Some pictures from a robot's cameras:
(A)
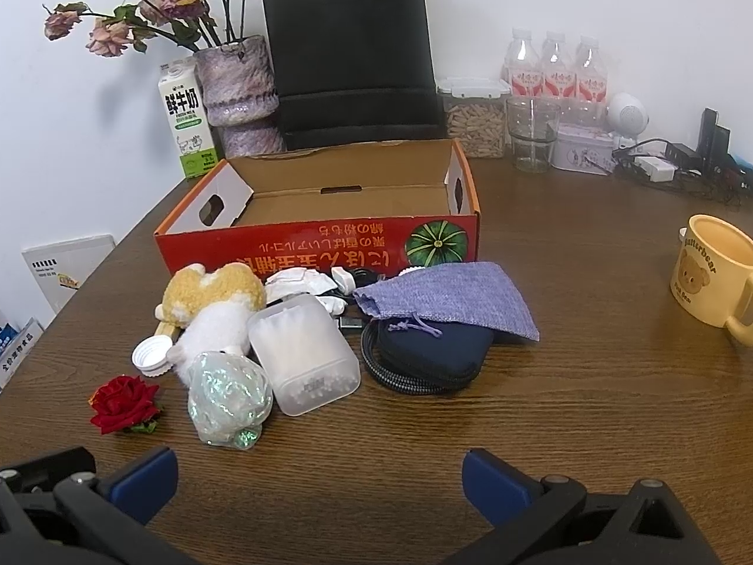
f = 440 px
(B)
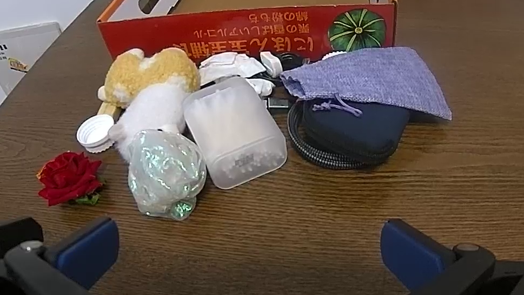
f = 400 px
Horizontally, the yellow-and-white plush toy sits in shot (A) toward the left.
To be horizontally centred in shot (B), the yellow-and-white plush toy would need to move right.
